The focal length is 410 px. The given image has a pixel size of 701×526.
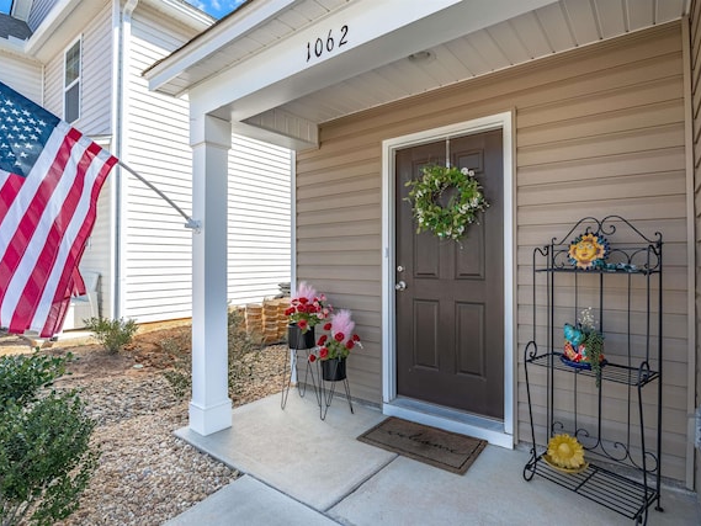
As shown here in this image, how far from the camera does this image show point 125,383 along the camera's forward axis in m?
4.00

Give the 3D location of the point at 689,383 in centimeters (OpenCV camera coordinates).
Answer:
(168, 60, 197)

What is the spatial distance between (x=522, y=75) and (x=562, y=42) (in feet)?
0.95

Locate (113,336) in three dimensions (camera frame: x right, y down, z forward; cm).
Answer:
(-283, 89, 493)

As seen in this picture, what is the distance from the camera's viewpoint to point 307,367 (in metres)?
3.71

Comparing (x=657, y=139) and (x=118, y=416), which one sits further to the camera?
(x=118, y=416)

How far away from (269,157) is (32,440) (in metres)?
6.72

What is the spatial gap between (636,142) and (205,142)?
260 centimetres

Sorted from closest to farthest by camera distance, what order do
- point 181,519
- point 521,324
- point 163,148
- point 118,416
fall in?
point 181,519 → point 521,324 → point 118,416 → point 163,148

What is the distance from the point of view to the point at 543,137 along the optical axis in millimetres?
2417

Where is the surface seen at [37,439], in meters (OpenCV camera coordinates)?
(-1.16, 0.65, 1.53)

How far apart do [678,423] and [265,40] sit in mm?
2961

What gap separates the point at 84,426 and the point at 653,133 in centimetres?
305

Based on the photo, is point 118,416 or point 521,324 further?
point 118,416

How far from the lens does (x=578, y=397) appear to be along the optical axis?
7.55 feet

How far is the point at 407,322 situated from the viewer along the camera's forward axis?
123 inches

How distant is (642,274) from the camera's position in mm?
2023

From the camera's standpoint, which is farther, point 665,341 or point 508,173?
point 508,173

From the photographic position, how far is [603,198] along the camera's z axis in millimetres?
2218

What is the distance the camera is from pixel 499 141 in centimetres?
263

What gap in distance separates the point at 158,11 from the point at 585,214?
660 cm

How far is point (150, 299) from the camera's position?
6.03 meters

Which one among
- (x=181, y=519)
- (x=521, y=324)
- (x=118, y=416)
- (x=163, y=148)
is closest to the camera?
(x=181, y=519)
